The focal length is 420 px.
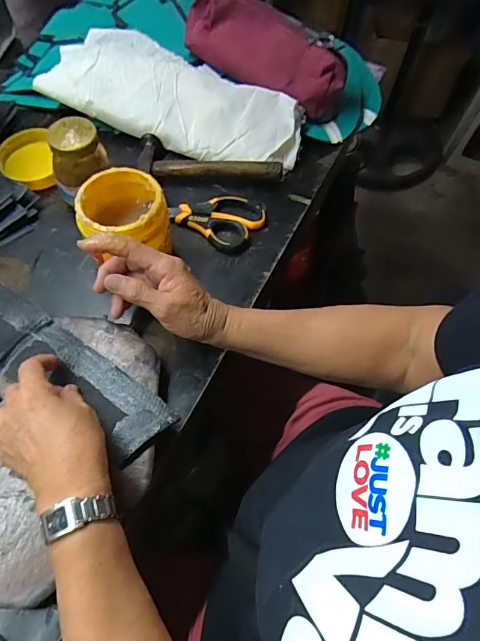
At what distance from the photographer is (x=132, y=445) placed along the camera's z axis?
14.44 inches

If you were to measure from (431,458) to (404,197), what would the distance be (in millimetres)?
1523

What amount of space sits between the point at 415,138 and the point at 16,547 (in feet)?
5.745

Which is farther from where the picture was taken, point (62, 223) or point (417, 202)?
point (417, 202)

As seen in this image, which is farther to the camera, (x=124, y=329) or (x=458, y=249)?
(x=458, y=249)

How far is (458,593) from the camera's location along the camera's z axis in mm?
178

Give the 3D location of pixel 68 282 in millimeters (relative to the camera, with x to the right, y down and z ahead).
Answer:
(-201, -41, 491)

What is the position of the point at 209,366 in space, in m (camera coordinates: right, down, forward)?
(-0.034, 0.051, 0.446)

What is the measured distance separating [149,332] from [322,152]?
351 mm

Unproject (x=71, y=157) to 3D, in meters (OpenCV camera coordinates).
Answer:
(-0.186, -0.175, 0.483)

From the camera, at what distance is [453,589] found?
0.593 feet

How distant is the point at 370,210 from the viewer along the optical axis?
1537mm

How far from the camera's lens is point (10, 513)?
33.4 cm

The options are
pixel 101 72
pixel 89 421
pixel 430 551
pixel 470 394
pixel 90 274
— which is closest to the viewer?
pixel 430 551

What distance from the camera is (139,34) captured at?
0.643 m

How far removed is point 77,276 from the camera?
1.631 feet

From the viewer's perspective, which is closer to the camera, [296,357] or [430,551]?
[430,551]

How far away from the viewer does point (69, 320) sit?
0.445 meters

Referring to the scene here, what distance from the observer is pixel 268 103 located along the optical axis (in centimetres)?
59.9

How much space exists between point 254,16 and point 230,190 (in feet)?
0.725

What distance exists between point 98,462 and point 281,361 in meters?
0.210

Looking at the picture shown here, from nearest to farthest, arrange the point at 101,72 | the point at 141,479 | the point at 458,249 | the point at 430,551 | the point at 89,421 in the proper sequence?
the point at 430,551 → the point at 89,421 → the point at 141,479 → the point at 101,72 → the point at 458,249

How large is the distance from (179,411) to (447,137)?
5.416 ft
